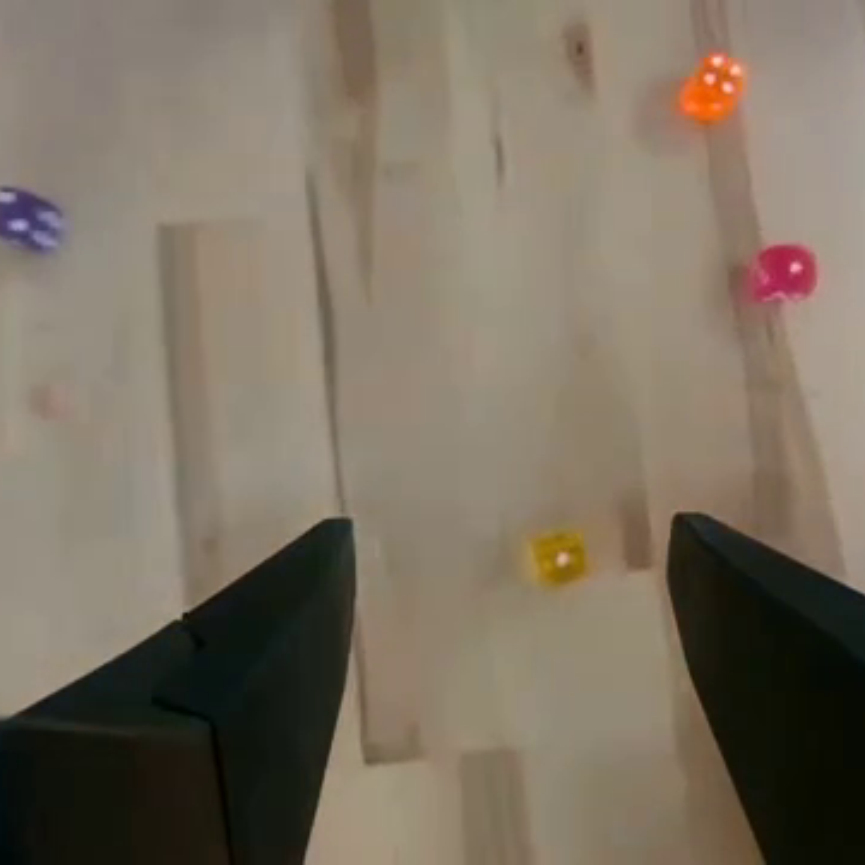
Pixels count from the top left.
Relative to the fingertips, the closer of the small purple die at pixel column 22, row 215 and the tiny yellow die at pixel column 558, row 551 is the tiny yellow die.
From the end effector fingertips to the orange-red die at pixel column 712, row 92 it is eighteen centimetres.
